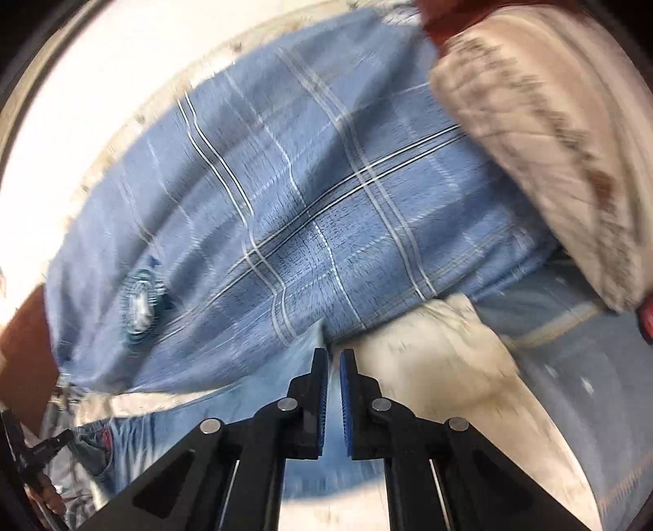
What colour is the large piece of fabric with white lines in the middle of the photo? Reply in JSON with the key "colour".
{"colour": "blue"}
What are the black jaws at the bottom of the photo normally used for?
They are used to grip and pick up objects.
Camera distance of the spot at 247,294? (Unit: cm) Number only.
31.2
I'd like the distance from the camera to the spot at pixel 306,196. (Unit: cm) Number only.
27.2
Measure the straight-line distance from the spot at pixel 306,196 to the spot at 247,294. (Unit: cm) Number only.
14.3
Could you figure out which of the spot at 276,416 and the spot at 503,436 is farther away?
spot at 503,436
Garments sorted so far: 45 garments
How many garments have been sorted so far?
So far, 45 garments have been sorted.
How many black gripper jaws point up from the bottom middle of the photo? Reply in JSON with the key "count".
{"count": 2}
